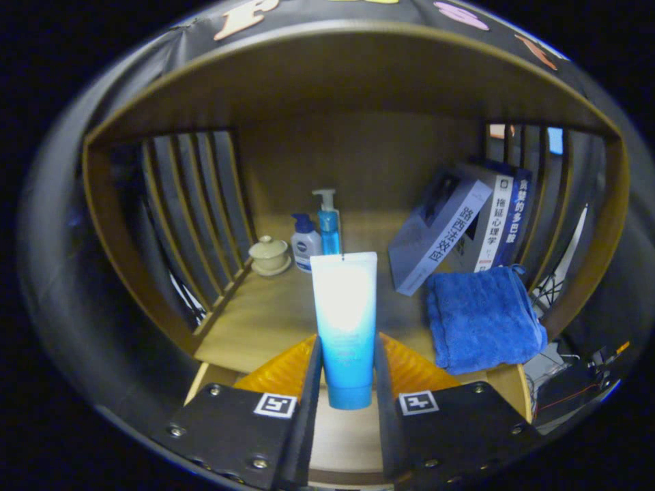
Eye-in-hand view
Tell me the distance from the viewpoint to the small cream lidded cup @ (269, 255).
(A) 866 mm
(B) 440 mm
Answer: (B)
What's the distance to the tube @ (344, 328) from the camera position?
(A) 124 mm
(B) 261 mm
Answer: (A)
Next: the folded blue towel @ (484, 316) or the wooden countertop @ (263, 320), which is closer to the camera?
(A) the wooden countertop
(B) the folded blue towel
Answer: (B)
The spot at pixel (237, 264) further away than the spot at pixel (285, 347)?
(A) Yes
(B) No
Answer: (A)
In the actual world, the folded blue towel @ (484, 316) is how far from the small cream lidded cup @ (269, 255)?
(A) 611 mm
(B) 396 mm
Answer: (B)
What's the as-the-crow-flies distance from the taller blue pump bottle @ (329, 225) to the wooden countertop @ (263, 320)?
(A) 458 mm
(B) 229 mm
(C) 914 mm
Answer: (B)
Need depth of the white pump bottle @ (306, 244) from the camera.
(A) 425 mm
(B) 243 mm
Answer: (A)
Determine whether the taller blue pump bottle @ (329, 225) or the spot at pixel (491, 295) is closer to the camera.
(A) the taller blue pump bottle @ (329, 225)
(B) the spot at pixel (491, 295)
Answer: (B)
